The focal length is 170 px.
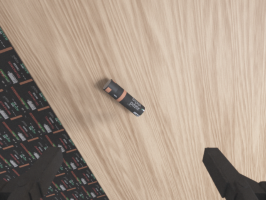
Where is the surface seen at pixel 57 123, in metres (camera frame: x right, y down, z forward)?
(-0.463, 0.142, 1.053)

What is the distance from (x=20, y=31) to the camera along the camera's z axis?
15.5cm

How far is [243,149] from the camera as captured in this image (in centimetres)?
24.9

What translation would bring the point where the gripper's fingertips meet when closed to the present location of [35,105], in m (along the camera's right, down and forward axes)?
(-0.561, -0.008, 0.859)

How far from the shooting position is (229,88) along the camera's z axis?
0.201 meters

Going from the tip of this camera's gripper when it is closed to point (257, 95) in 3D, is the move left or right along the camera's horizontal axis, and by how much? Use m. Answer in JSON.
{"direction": "right", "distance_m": 0.151}

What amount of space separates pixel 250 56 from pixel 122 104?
0.147 meters

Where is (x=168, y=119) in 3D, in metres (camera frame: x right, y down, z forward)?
(0.044, 0.024, 0.213)

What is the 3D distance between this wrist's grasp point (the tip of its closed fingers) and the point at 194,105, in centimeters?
11.4

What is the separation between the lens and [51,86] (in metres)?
0.180

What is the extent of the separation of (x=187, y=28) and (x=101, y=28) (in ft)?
0.268

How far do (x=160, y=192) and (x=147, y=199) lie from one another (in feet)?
0.080

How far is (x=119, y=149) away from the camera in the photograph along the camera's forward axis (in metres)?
0.228

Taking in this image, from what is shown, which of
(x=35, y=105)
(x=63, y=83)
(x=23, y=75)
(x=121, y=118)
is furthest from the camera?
(x=35, y=105)

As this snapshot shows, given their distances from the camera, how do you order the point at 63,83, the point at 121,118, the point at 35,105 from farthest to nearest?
1. the point at 35,105
2. the point at 121,118
3. the point at 63,83

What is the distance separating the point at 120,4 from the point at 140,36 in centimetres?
3.3

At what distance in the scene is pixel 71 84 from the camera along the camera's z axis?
7.14 inches

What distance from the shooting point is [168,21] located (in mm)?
162

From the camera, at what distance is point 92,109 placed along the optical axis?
197 mm

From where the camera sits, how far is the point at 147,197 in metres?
0.279

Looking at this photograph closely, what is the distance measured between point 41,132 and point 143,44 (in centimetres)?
110.7

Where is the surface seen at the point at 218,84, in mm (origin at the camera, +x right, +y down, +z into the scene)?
(99, -17, 197)

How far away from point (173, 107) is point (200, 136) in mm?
63

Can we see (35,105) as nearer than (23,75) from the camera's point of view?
No

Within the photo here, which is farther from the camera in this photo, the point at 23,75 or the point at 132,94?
the point at 23,75
